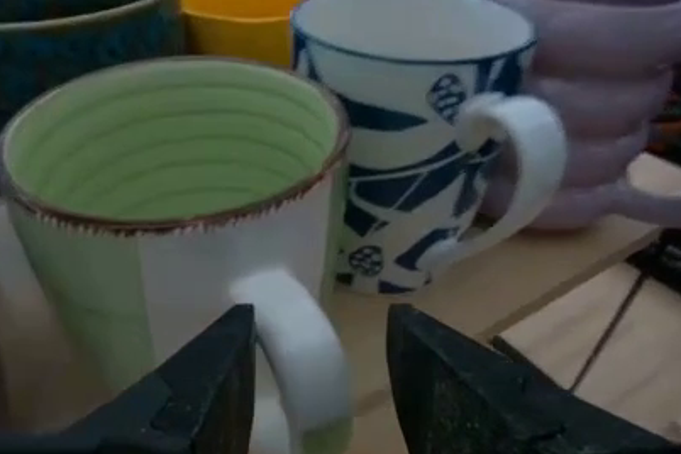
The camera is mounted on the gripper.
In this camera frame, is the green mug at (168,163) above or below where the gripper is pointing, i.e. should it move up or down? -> Up
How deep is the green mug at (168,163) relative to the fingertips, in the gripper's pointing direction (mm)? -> 84 mm
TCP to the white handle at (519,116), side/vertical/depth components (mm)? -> Right 61 mm, then up 34 mm, then forward 68 mm
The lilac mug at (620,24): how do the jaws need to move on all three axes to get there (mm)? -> Right 114 mm, then up 61 mm, then forward 117 mm
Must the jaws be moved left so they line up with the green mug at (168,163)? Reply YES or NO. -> YES
